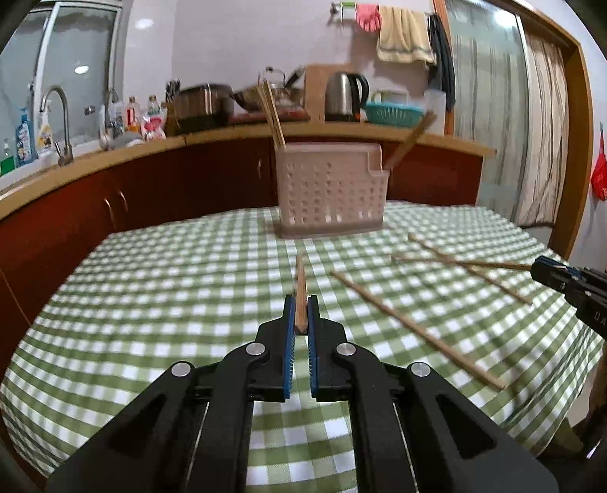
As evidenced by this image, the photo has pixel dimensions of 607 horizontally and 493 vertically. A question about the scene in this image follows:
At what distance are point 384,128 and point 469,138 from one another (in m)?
1.104

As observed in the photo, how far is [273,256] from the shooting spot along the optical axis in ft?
1.120

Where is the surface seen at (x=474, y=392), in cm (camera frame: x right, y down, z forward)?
(14.4, 12.4, 13.4)

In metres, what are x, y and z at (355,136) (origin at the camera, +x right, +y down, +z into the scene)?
(0.160, -0.336, 0.664)

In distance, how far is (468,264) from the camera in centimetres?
30.7

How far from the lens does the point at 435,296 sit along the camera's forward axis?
25.3 centimetres

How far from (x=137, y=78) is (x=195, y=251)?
4.596ft

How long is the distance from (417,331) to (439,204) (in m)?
0.659

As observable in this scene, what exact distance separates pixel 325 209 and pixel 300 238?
2.44 inches

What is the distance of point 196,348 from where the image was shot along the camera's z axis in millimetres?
191

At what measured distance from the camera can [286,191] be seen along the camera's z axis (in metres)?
0.349

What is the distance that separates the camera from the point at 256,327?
22.1 centimetres

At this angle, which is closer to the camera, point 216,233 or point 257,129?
point 216,233

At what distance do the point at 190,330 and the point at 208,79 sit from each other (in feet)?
5.084

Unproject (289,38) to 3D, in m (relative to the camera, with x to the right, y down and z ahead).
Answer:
(-0.077, -1.162, 0.958)

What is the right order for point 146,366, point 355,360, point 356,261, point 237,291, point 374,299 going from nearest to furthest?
1. point 355,360
2. point 146,366
3. point 374,299
4. point 237,291
5. point 356,261

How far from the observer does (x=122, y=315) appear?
8.60 inches

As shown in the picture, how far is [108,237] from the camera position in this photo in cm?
41.3

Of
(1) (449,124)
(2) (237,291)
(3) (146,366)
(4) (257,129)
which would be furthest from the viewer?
(1) (449,124)

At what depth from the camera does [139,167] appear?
59.4cm

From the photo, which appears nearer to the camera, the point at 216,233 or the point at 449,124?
the point at 216,233

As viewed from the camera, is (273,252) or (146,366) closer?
(146,366)

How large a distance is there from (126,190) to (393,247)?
2.363 feet
